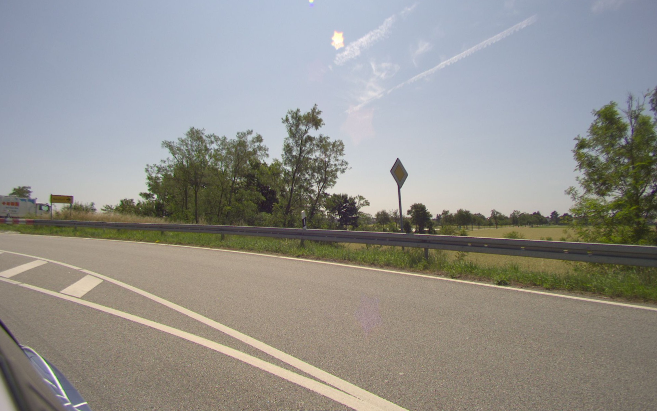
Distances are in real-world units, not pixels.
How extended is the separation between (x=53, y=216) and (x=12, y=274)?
1996 centimetres

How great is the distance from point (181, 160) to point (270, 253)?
18.5 metres

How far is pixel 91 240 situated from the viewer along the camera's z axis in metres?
16.4

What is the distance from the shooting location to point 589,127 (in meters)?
11.8

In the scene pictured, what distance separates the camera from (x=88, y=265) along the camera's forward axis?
8.94 metres

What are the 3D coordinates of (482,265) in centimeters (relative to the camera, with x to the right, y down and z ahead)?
(320, 120, 686)

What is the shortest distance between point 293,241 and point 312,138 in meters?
10.2

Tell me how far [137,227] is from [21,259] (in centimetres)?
567

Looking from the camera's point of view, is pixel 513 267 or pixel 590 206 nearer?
pixel 513 267

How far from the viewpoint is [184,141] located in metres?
26.5

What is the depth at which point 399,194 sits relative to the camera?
350 inches

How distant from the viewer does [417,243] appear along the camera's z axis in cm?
779

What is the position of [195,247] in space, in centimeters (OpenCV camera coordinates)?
(-471, 153, 1264)

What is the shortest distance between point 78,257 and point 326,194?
1104 centimetres

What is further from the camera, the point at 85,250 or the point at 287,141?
the point at 287,141

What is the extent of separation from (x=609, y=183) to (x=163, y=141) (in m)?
24.0

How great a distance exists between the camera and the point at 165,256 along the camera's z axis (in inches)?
406

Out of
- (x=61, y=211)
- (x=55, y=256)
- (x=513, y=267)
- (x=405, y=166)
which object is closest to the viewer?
(x=513, y=267)

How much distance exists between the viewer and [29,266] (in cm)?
896

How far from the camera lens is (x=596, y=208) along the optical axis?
1097cm

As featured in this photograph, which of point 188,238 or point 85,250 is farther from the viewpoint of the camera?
point 188,238

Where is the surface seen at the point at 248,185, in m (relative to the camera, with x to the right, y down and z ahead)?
(-4.97, -1.19, 22.76)

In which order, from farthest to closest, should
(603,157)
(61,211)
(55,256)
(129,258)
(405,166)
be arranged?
(61,211) > (603,157) > (55,256) > (129,258) > (405,166)
